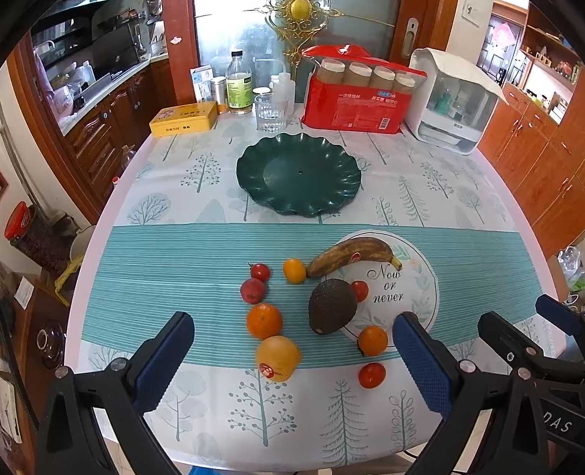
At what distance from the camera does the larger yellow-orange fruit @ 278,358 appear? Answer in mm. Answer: 233 millimeters
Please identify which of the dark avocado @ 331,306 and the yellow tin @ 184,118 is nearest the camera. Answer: The dark avocado
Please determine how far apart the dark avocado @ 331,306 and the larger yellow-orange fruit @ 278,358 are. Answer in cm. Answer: 8.6 centimeters
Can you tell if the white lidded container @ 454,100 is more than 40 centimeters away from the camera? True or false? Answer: True
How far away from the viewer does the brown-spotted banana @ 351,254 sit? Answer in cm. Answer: 33.6 centimeters
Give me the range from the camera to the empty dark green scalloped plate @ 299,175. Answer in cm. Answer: 46.0 centimeters
